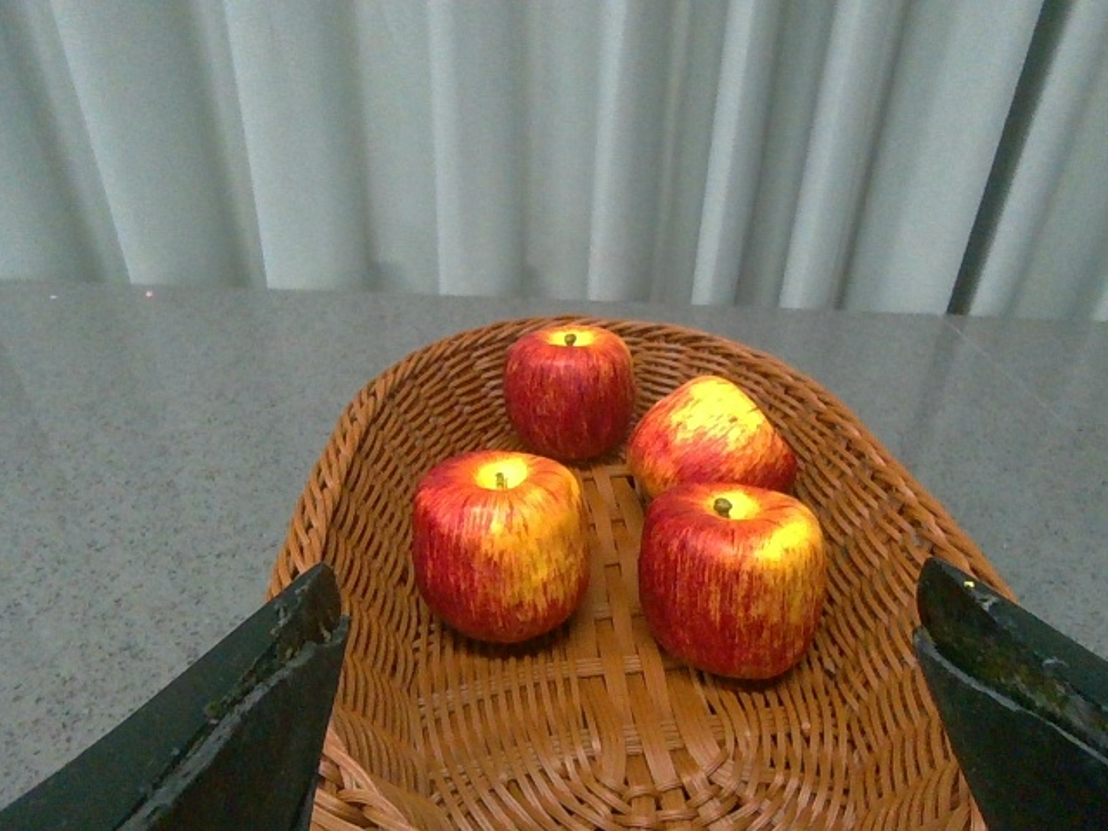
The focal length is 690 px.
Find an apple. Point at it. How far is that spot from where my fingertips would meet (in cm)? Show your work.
Where the fingertips would meet: at (623, 551), depth: about 10.2 cm
Apple: at (733, 561), depth: about 22.7 cm
Forward = object depth - fingertip depth = 22.7 - 10.2 = 12.5 cm
Right of the fingertips: about 4.9 cm
Down from the fingertips: about 2.6 cm
Straight-line distance = sqrt(forward^2 + right^2 + down^2) = sqrt(12.5^2 + 4.9^2 + 2.6^2) = 13.7 cm
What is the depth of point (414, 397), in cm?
36.1
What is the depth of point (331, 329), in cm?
57.8
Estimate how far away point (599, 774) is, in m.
0.222
